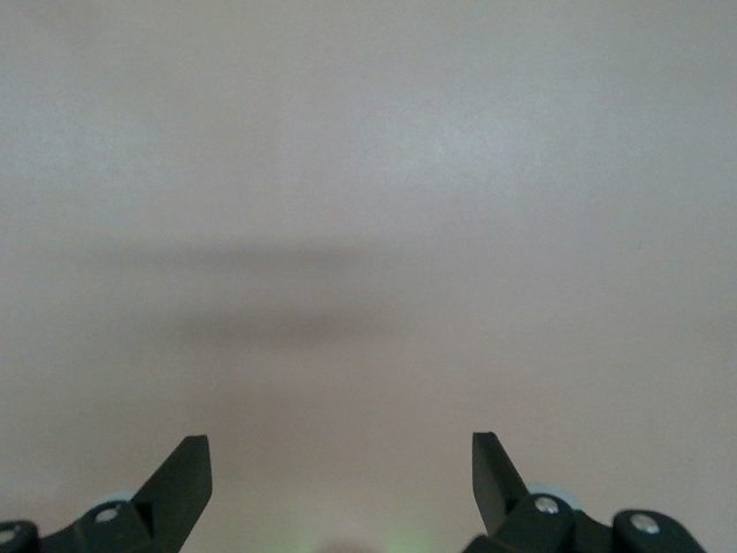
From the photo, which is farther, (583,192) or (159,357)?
(159,357)

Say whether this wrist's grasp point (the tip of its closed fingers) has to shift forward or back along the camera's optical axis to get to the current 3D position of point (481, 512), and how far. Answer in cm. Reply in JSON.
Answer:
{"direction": "back", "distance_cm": 2.6}

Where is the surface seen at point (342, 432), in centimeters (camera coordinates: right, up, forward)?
(-4.2, -22.4, 64.5)

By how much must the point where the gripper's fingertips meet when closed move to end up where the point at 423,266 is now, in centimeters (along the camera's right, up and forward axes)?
(8.0, 7.5, 43.2)

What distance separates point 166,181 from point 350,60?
286 mm

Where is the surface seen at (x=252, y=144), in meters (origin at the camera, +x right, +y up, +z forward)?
(-0.153, 0.172, 0.573)

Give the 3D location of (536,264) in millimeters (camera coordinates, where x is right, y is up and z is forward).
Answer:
(218, 18, 589)

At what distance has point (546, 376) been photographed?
61.8cm

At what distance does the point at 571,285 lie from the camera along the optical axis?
0.593 metres

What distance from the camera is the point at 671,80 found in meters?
0.540

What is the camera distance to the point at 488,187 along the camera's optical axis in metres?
0.572

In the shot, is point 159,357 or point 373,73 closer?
point 373,73

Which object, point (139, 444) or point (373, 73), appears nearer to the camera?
point (373, 73)

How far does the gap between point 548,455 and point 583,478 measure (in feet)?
0.211

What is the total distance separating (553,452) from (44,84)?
84.9 cm

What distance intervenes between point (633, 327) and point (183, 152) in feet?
2.113

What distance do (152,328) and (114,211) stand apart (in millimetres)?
168

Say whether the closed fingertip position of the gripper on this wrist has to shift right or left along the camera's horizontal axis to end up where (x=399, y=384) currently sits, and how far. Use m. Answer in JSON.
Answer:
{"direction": "right", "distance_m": 0.050}

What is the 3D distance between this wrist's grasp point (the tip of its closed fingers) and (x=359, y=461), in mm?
532

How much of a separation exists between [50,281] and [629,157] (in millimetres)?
793

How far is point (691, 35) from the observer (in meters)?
0.529

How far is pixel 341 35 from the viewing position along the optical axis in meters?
0.545

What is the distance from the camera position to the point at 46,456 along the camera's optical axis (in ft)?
2.189

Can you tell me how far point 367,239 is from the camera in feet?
1.939

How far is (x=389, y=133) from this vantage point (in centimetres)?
56.5
